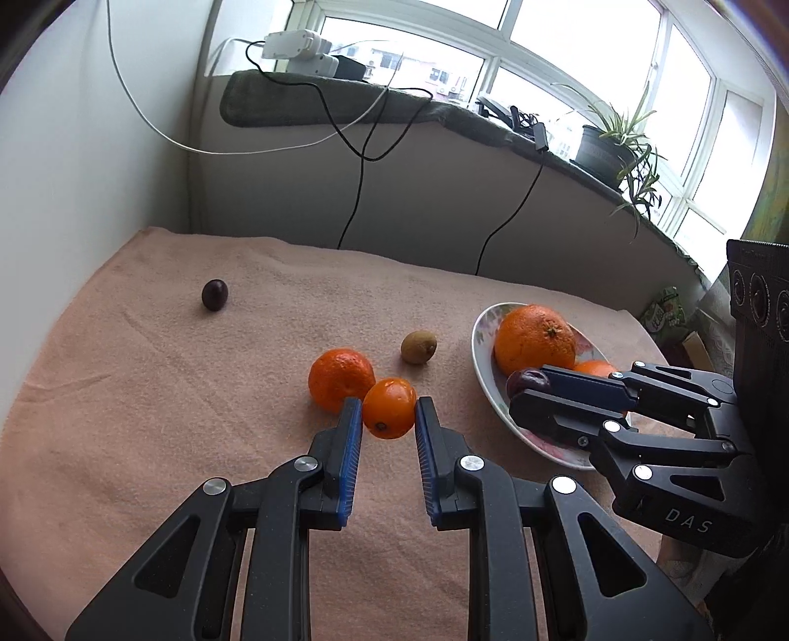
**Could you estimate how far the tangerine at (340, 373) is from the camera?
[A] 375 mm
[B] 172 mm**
[B]

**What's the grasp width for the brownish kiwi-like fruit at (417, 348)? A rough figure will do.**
27 mm

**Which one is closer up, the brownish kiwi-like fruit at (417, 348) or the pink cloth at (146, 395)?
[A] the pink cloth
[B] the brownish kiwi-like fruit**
[A]

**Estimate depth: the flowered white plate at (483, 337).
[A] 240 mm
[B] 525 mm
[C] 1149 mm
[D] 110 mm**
[A]

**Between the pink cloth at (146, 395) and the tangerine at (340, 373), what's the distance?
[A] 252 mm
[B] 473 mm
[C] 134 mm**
[C]

